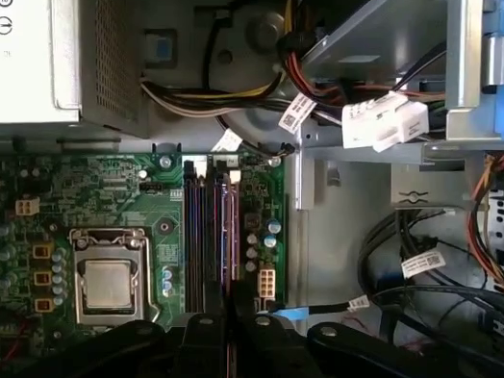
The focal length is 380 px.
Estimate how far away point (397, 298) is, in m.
0.247
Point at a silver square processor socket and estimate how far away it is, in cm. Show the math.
Location: (107, 289)
Opposite edges: (108, 260), (108, 309)
Span in the image = 309 - 260 = 49 px
Actual span ≈ 3.4 cm
Depth = focal length × actual span / span in the image = 380 × 3.4 / 49 = 26.4 cm
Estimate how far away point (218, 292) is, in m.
0.145
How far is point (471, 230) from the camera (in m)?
0.223
